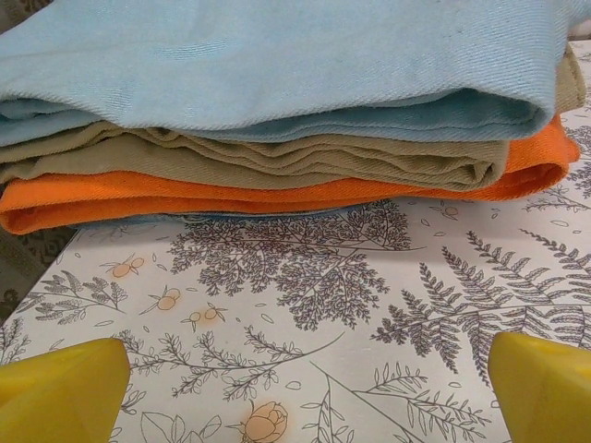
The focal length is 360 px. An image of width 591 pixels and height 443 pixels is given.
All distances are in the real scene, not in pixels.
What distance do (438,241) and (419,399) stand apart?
0.301 ft

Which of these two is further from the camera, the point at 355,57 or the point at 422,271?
the point at 422,271

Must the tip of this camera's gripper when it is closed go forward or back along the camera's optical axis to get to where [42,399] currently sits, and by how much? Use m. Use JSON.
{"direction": "back", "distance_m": 0.027}

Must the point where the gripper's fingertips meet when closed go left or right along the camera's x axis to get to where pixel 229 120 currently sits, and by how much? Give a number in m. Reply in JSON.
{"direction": "left", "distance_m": 0.031}

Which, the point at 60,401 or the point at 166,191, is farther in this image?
the point at 166,191

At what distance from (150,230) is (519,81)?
0.766 feet

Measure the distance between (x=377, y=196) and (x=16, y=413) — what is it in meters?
0.18

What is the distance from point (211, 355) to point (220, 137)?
11.0 cm

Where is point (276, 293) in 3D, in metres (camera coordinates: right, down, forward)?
(-0.013, 0.040, 0.204)

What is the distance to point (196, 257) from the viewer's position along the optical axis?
23.2 cm

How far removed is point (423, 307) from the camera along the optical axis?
0.18 m

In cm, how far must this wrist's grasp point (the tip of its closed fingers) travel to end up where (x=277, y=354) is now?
9.1

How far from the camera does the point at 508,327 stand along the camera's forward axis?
170 millimetres

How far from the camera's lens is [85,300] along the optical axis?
0.22 meters

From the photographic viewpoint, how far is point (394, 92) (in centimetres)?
12.2

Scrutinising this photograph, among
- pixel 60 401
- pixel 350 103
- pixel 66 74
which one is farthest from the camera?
pixel 66 74

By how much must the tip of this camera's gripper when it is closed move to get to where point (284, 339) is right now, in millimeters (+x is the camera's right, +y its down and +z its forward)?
(-9, 26, 90)

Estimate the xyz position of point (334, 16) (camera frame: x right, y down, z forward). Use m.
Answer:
(0.018, -0.106, 0.183)

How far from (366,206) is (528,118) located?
0.12 m

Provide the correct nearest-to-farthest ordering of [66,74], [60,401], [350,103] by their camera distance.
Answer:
[60,401] < [350,103] < [66,74]

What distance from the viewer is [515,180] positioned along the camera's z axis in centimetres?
18.3

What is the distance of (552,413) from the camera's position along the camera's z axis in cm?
7.1

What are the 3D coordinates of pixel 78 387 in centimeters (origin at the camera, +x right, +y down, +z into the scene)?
(-4.7, 3.5, 7.6)

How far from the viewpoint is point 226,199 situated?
0.22 meters

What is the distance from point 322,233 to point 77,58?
165 mm

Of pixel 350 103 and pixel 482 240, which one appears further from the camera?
pixel 482 240

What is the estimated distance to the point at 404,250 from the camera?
0.690 ft
